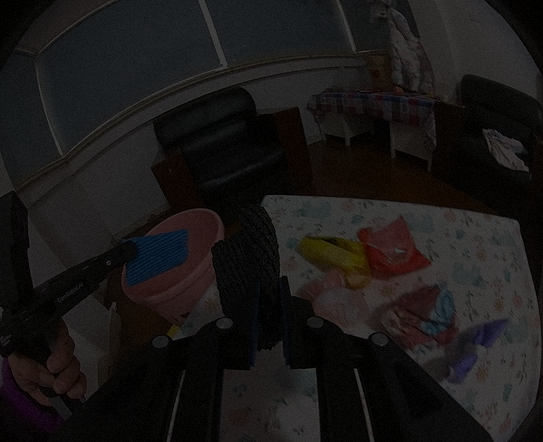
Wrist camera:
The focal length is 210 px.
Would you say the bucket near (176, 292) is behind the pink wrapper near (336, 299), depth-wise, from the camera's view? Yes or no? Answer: Yes
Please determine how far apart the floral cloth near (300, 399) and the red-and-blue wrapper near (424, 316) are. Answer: About 14.2 centimeters
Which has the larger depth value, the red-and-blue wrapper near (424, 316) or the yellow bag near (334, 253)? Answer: The yellow bag
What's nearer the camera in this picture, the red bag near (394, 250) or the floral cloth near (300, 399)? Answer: The floral cloth
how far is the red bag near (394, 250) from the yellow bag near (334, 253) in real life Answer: About 8.5 centimeters
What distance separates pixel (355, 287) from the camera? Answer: About 22.1 centimeters
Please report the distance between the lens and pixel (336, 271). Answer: About 21.9 centimeters
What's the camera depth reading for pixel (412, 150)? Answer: About 120.9 centimeters
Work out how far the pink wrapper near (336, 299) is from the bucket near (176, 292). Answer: About 20.4 centimeters
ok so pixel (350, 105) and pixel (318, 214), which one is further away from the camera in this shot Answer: Pixel (350, 105)
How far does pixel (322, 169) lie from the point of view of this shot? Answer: About 154.4 centimeters
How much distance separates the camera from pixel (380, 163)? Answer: About 140.7 centimeters
